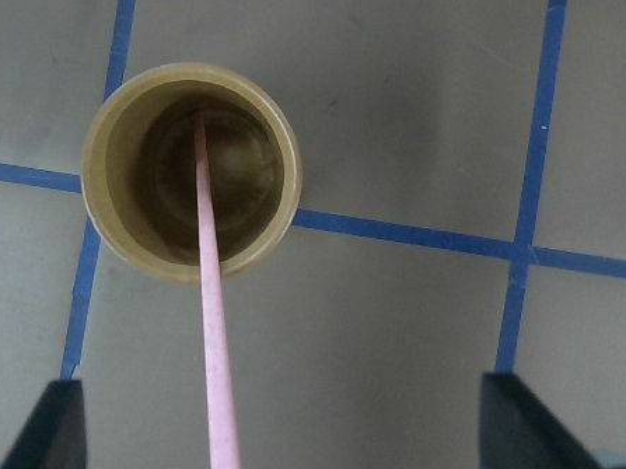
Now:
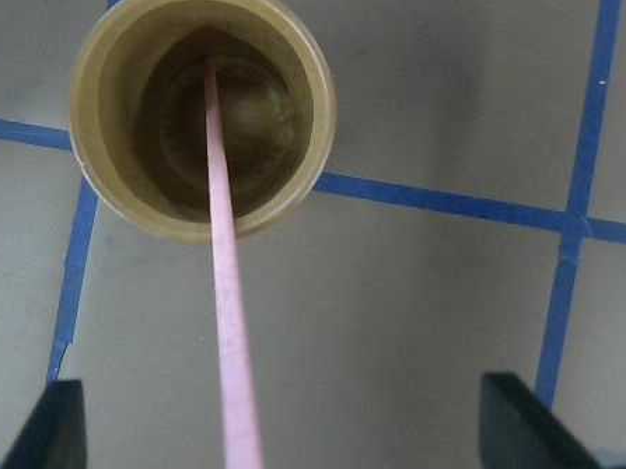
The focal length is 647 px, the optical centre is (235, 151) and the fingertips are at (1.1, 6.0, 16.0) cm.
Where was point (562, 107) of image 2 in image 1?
[509, 149]
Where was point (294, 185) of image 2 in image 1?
[269, 234]
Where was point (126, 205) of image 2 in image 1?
[129, 251]
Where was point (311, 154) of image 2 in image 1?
[282, 209]
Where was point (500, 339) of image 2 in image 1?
[459, 355]
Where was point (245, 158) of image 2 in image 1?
[232, 199]
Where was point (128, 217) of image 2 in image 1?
[130, 262]
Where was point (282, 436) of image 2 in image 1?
[267, 443]
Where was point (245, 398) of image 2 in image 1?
[226, 412]
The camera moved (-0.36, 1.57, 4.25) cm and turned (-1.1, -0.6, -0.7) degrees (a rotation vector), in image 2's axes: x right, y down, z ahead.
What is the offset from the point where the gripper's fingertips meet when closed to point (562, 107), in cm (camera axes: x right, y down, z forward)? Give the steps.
In image 1: (509, 149)
Lens distortion: small
Corrected for the turn = (509, 149) rotated by (1.1, 0.6, 0.7) degrees = (517, 140)
Disparity in x = 517 - 562 = -45 px
Pixels from centre = 517 - 235 = 282 px
Depth = (focal length · move right - pixels from centre · move ahead) / disparity = (647 · (-0.36) - 282 · 4.25) / (-45) = (-232.92 - 1198.5) / (-45) = -1431.42 / (-45) = 31.8 cm
Right of the camera = (x - centre x) · depth / focal length = (562 - 235) · 31.8 / 647 = 16.1 cm
Down from the camera = (y - centre y) · depth / focal length = (107 - 151) · 31.8 / 647 = -2.2 cm
From the fingertips = (right, down, depth) - fingertips = (16.1, -2.2, 31.8) - (1.1, 6.0, 16.0) = (15.0, -8.2, 15.8) cm
Between the fingers? no
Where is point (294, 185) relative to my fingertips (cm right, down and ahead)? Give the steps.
In image 1: (269, 234)
Lens distortion: small
Corrected for the turn = (269, 234) rotated by (1.1, 0.6, 0.7) degrees = (275, 222)
Disparity in y = 222 - 185 = 37 px
Pixels from centre = 222 - 151 = 71 px
Depth = (focal length · move down - pixels from centre · move ahead) / disparity = (647 · 1.57 - 71 · 4.25) / 37 = (1015.79 - 301.75) / 37 = 714.04 / 37 = 19.3 cm
Right of the camera = (x - centre x) · depth / focal length = (294 - 235) · 19.3 / 647 = 1.8 cm
Down from the camera = (y - centre y) · depth / focal length = (185 - 151) · 19.3 / 647 = 1.0 cm
From the fingertips = (right, down, depth) - fingertips = (1.8, 1.0, 19.3) - (1.1, 6.0, 16.0) = (0.7, -5.0, 3.3) cm
Between the fingers? no
